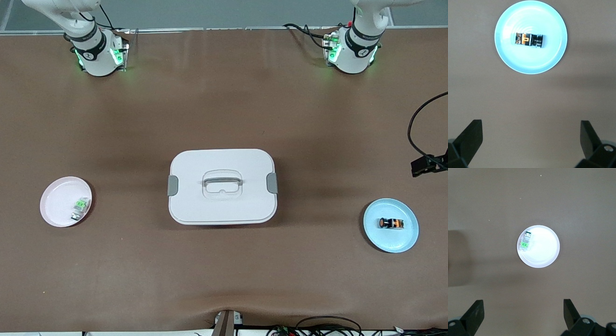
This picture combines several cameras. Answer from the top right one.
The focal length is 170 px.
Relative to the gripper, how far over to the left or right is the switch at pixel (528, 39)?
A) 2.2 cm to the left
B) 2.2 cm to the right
A

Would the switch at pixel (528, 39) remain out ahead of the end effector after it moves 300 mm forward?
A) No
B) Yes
A

